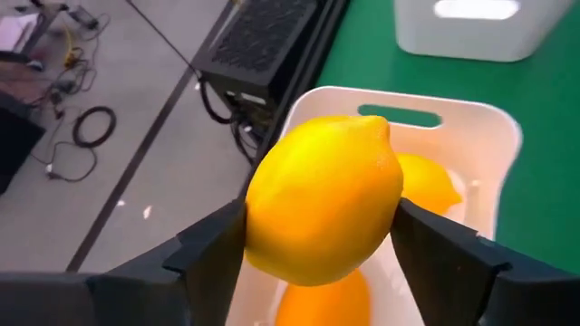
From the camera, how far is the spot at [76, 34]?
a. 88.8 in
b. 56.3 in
a
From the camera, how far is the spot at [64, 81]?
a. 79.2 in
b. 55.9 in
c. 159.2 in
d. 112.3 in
a
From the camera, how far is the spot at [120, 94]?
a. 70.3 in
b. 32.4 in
a
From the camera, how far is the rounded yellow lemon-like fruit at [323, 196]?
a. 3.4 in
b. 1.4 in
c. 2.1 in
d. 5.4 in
a
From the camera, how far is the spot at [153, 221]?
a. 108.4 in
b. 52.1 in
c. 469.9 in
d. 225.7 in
b
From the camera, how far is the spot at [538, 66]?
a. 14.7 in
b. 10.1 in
b
